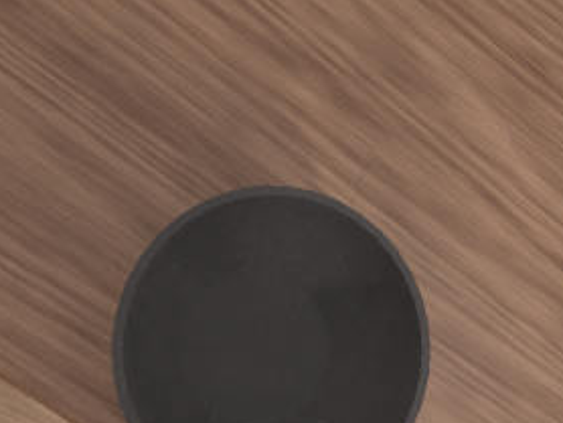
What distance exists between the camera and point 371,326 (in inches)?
10.59

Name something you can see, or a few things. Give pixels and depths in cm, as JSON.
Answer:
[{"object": "bowl", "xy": [270, 351], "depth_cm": 26.9}]

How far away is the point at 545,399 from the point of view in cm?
29.7

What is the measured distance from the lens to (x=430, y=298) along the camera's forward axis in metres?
0.292

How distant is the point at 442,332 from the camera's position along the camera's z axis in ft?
0.955
